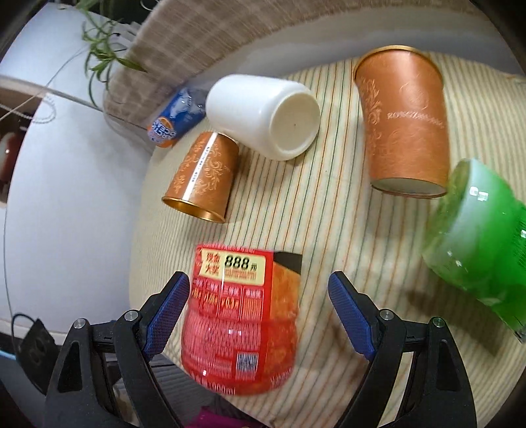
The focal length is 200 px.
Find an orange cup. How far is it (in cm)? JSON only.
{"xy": [200, 188], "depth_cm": 17.9}
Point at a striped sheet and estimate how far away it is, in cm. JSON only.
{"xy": [315, 204], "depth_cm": 16.1}
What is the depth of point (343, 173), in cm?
15.0
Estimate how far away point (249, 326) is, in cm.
9.7
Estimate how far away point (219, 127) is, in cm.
18.3
